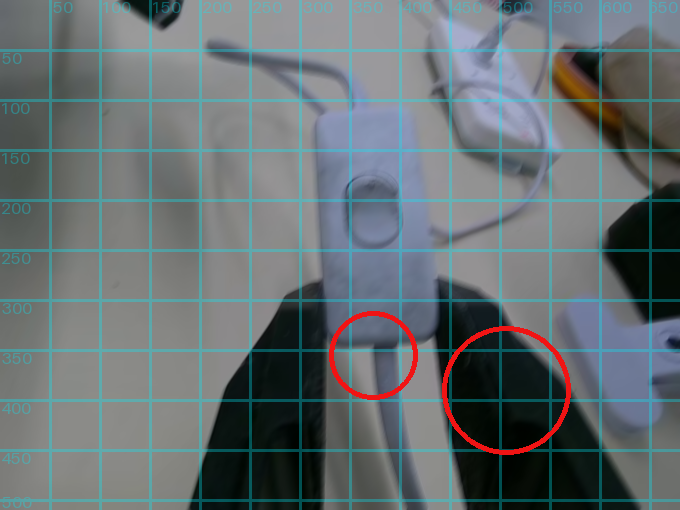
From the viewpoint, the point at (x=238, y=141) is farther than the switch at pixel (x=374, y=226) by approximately 0.14 meters.
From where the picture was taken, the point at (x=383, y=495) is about 0.15 meters away.
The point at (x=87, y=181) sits 0.18 meters from the camera.
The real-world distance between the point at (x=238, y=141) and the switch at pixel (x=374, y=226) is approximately 0.16 meters.
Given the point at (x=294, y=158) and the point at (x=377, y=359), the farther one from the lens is the point at (x=294, y=158).
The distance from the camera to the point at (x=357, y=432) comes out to 0.16 meters.
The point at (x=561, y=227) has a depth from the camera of 0.31 meters.
